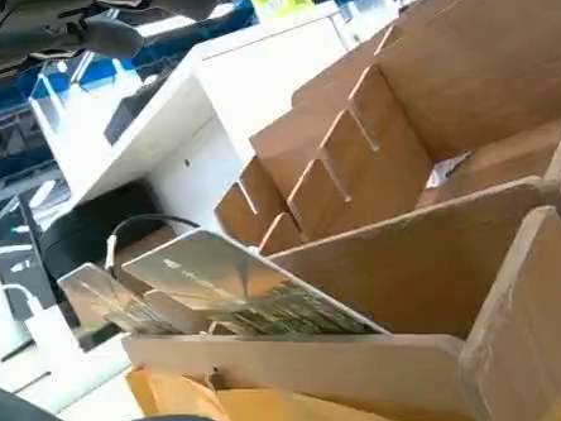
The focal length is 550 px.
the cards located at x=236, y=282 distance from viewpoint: 11.3 centimeters.
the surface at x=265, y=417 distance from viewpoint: 14.8 centimeters.
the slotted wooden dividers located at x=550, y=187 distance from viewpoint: 9.6 centimeters.
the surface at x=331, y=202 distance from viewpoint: 20.0 centimeters.
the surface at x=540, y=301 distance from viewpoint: 8.9 centimeters.
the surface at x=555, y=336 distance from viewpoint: 9.1 centimeters.
